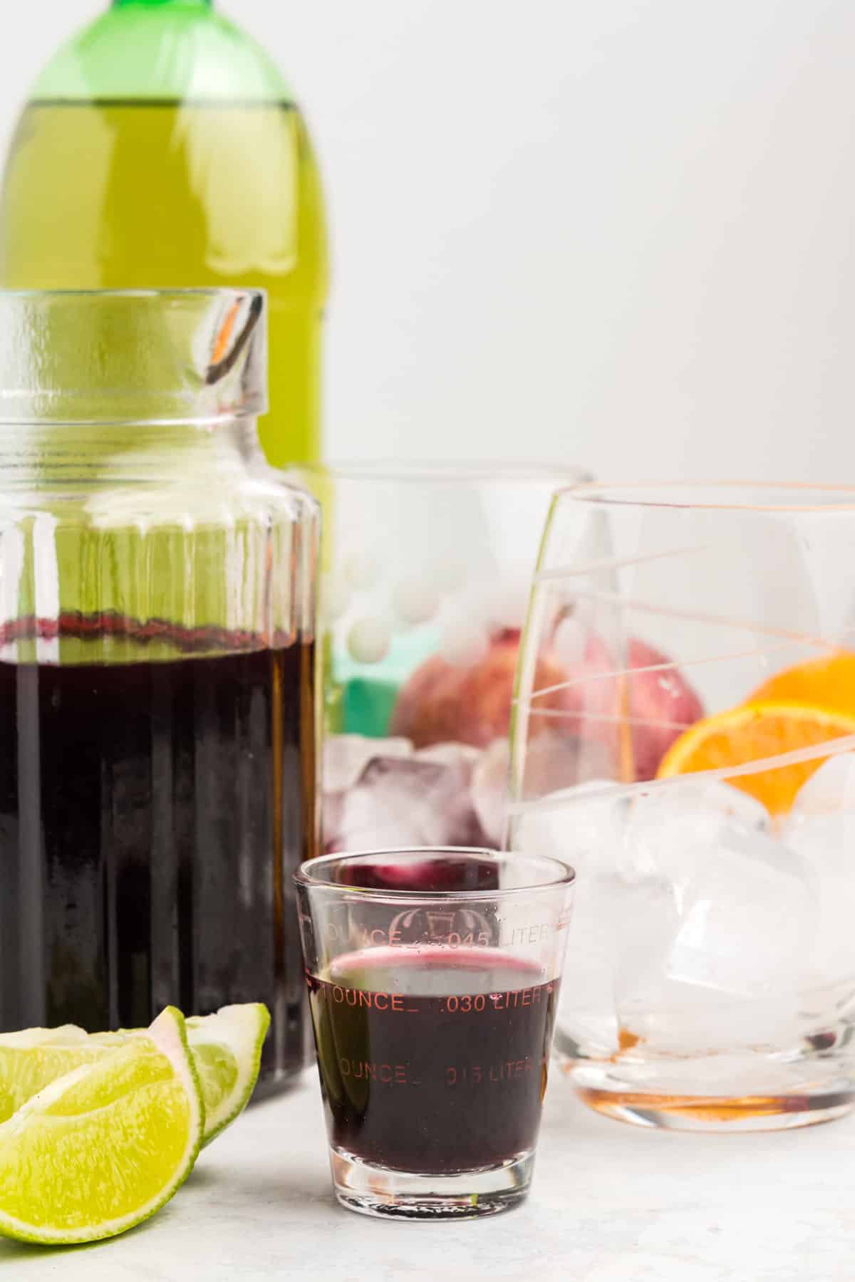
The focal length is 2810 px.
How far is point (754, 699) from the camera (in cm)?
49.2
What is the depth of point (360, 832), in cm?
57.7
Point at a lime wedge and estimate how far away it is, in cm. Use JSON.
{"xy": [227, 1060], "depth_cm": 48.0}
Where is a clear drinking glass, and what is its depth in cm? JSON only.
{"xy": [423, 644], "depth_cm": 58.5}
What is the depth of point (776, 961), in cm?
48.8
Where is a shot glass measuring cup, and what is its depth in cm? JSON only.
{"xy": [433, 1022], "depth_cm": 45.1}
